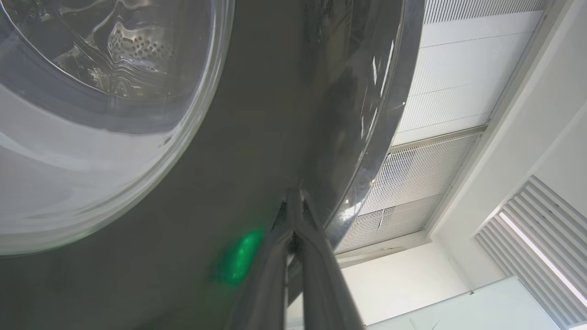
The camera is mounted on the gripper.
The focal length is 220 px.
- depth of point (510, 299)
Roughly is fine.
- 112 centimeters.
- depth of point (435, 318)
Roughly is fine.
- 111 centimeters.
- depth of point (531, 217)
Roughly is fine.
- 154 centimeters.
- depth of point (477, 295)
Roughly is fine.
- 115 centimeters.
